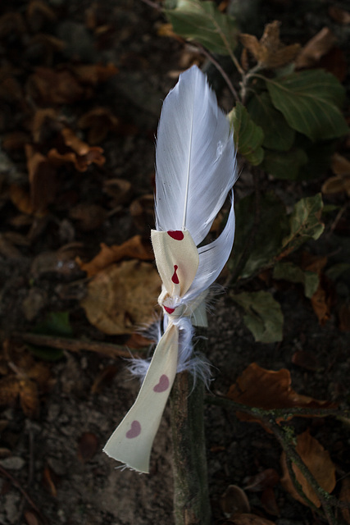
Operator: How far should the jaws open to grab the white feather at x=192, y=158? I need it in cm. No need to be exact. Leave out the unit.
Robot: 3
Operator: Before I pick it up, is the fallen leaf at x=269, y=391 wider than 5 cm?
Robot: No
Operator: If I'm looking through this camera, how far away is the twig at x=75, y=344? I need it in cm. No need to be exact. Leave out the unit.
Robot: 37
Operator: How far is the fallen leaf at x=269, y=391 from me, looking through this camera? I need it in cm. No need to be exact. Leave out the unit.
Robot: 34
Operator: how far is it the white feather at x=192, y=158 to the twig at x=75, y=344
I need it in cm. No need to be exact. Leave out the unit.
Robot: 12
